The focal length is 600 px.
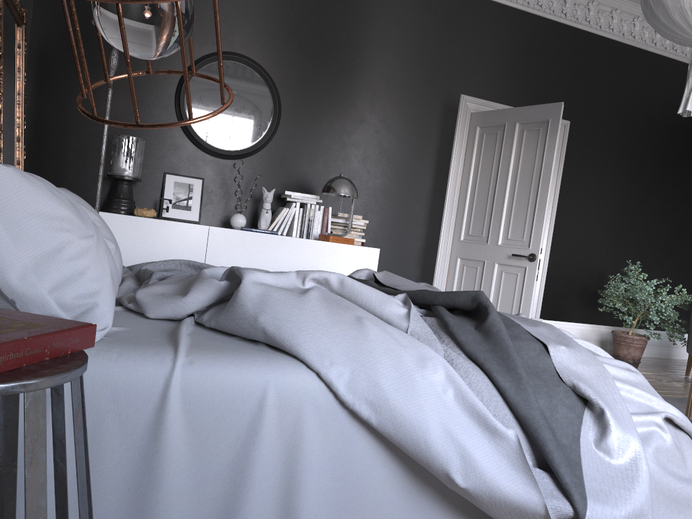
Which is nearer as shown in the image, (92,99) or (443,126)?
(92,99)

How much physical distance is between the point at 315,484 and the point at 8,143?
320 centimetres

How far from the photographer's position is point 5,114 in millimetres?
3636

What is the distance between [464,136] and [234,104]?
7.74 feet

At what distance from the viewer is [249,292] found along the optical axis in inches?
73.2

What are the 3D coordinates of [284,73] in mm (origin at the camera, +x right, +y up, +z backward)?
(-559, 1792, -5418)

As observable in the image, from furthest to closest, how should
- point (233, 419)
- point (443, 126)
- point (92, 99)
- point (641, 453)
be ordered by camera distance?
1. point (443, 126)
2. point (641, 453)
3. point (233, 419)
4. point (92, 99)

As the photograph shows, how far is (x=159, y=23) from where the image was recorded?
0.61m

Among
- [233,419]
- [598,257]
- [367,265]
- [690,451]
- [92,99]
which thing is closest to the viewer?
[92,99]

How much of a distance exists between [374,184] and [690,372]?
3785mm

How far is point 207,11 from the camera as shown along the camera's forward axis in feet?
16.8

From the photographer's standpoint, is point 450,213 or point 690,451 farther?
point 450,213

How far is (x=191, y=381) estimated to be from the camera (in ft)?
5.14

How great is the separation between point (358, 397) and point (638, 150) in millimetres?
6491

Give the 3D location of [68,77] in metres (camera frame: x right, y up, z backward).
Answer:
(-2.23, 1.56, -4.81)

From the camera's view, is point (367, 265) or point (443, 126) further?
point (443, 126)

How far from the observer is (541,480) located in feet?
5.56

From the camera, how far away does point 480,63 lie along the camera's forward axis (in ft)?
20.1

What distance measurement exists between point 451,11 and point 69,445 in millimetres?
5654

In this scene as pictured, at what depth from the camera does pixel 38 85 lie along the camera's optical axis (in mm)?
4744

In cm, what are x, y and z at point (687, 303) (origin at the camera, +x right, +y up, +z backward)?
(358, -33, -627)

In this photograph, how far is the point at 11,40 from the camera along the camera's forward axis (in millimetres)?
3787

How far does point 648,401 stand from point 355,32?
180 inches
